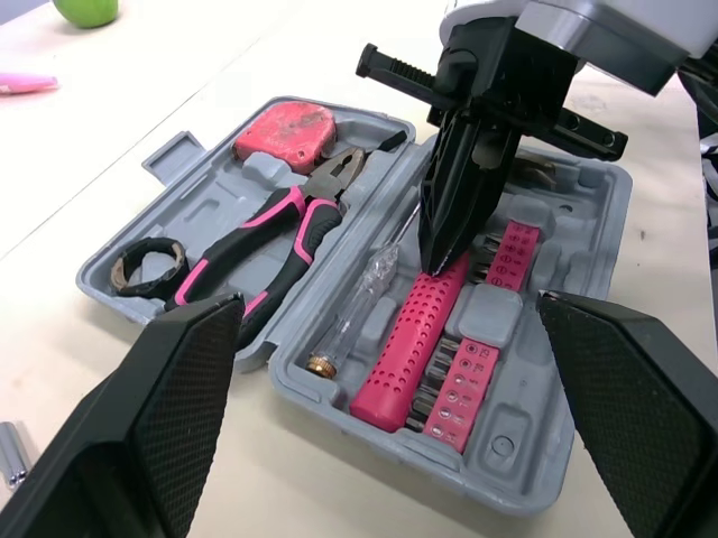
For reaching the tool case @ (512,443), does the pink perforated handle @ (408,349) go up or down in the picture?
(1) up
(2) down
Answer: (2)
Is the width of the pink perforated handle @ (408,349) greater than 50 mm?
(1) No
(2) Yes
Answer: (1)
